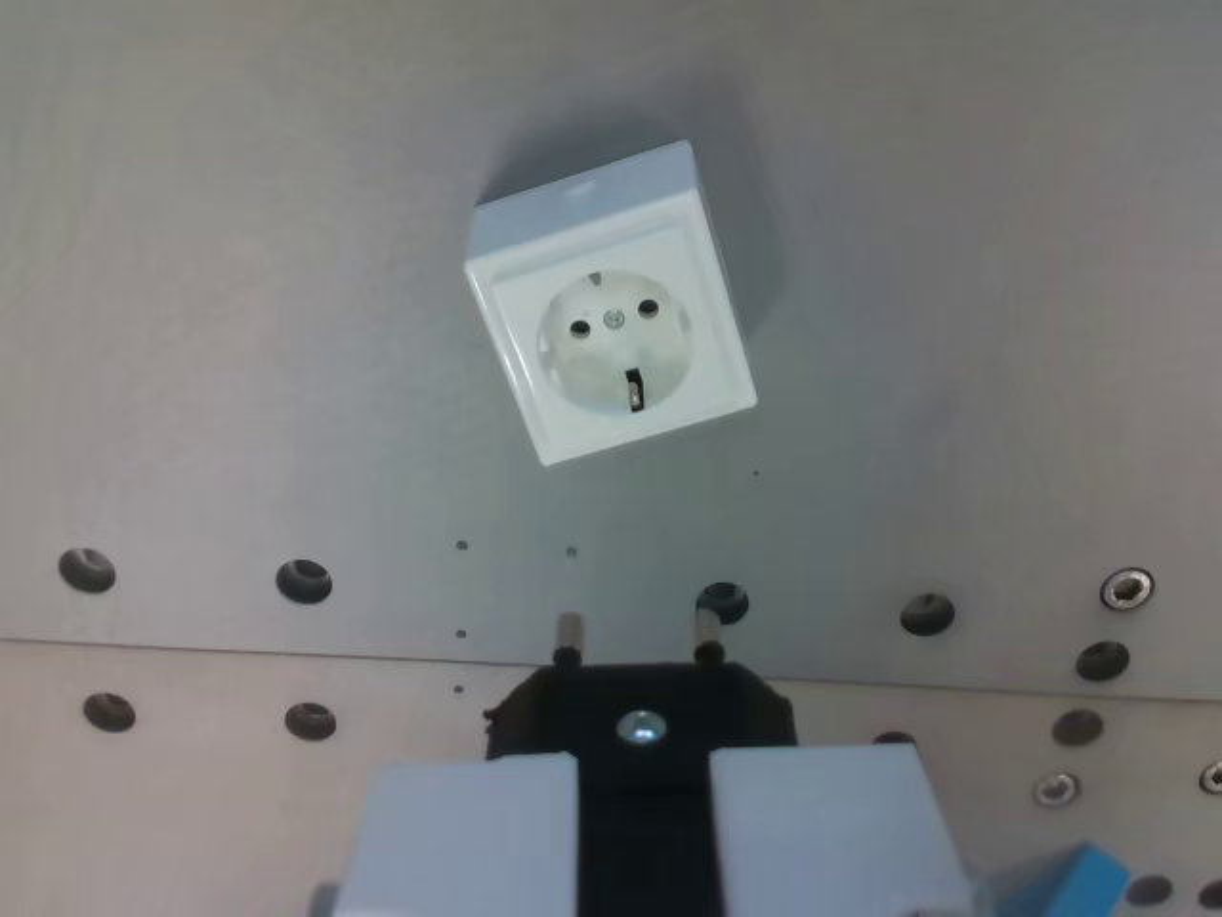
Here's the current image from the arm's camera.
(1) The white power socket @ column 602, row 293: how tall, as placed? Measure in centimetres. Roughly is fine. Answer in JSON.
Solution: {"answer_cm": 5}
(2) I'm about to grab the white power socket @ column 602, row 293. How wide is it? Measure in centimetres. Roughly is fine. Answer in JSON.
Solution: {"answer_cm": 6}
